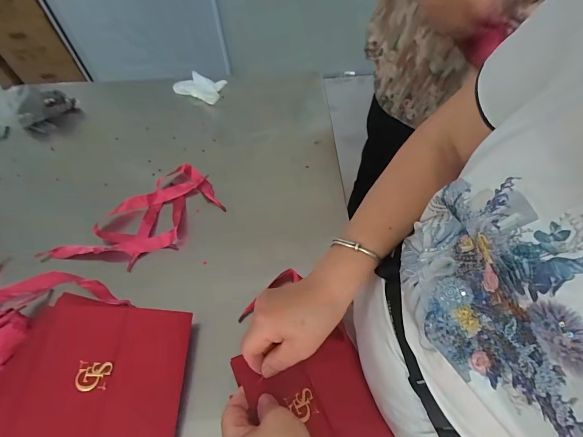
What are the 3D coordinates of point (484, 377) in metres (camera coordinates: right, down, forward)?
(0.123, 0.102, 0.203)

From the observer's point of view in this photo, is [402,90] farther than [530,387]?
Yes

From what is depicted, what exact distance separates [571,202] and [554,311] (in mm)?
55

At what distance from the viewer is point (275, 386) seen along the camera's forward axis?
32.5 cm

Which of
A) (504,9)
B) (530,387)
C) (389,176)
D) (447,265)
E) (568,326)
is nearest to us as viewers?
(568,326)

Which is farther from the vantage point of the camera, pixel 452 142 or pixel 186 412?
pixel 186 412

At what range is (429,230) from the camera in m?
0.287

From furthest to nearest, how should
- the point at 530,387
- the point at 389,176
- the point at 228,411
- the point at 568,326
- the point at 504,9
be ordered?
the point at 504,9 → the point at 389,176 → the point at 228,411 → the point at 530,387 → the point at 568,326

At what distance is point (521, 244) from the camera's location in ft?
0.576

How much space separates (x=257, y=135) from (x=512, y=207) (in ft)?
1.549

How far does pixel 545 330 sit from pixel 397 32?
60.0 centimetres

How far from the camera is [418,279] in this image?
27.3cm

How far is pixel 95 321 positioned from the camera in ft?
1.150

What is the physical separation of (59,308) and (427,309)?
403 mm

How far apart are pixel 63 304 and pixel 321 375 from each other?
315 mm

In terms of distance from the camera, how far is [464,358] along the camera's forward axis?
0.707 ft

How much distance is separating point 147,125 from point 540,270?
64.7cm

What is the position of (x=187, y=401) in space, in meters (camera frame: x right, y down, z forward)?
(-0.118, 0.207, 0.359)

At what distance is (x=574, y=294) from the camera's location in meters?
0.151

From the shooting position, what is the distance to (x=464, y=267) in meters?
0.246

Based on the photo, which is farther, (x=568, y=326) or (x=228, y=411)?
(x=228, y=411)

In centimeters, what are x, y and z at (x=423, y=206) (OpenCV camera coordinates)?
(13.0, -1.2, 31.3)

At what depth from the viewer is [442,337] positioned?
23.1 centimetres
